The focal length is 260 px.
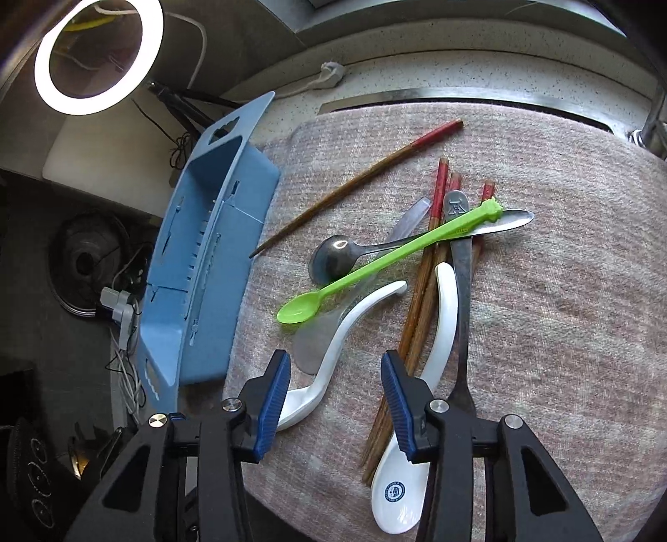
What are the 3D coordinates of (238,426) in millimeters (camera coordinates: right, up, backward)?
(-31, -43, -69)

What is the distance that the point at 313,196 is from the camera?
20.8 centimetres

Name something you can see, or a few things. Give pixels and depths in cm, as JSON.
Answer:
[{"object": "metal spoon", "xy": [333, 258], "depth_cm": 17.6}, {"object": "green plastic spoon", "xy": [388, 259], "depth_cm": 15.1}]

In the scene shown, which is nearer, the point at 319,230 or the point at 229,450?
the point at 229,450

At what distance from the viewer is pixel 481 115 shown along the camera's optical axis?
0.137m

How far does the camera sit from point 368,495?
13.9 cm

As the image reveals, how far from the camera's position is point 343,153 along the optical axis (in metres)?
0.201

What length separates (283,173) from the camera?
0.779ft

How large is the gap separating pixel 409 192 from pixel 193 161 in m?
0.293

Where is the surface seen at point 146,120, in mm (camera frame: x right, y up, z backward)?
(-374, 336, -322)

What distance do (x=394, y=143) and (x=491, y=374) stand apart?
178 mm

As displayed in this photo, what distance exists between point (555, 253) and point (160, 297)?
426mm

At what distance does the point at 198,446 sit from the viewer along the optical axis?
2.40 inches

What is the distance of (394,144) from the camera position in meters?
0.176

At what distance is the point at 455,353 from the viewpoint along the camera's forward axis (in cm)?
13.4

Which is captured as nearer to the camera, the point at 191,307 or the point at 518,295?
the point at 518,295

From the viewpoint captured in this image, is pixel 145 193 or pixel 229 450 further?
pixel 145 193

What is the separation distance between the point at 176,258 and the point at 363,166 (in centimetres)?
28.5
